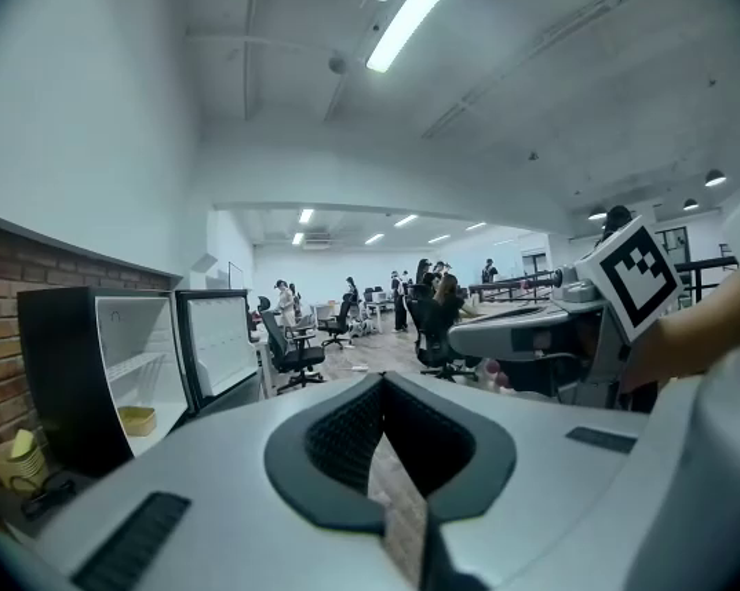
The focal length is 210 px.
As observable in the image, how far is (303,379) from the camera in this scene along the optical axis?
2.504m

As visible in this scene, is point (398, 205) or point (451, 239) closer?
point (398, 205)

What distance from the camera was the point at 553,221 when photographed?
3576mm

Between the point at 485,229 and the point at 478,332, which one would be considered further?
the point at 485,229

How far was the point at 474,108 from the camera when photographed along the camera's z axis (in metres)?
1.921

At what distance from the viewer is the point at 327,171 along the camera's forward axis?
2.140 meters

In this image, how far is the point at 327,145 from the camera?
6.895 feet

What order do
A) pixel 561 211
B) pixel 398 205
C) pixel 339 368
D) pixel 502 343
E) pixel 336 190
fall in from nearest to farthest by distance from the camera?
pixel 502 343 → pixel 336 190 → pixel 398 205 → pixel 339 368 → pixel 561 211

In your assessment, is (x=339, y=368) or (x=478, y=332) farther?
(x=339, y=368)

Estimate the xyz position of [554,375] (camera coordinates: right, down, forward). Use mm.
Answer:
(151, 70, 134)

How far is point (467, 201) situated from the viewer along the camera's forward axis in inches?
115.66

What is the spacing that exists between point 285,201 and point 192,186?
0.998 metres

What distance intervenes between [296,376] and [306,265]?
2860 mm

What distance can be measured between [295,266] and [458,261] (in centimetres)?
373.0

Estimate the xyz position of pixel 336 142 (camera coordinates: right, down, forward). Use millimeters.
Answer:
(-422, -1872, 2144)

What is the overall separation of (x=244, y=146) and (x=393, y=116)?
6.455ft

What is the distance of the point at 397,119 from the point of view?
7.512 ft

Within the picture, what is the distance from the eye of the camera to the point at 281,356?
2358 millimetres

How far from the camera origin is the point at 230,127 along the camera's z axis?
1.642 metres

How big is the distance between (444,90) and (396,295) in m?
3.803

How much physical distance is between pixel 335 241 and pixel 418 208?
8.183ft

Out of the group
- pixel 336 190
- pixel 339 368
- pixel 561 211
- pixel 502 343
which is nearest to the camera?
pixel 502 343

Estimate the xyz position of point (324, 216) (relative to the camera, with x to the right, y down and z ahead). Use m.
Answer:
(-0.958, -1.628, 4.082)
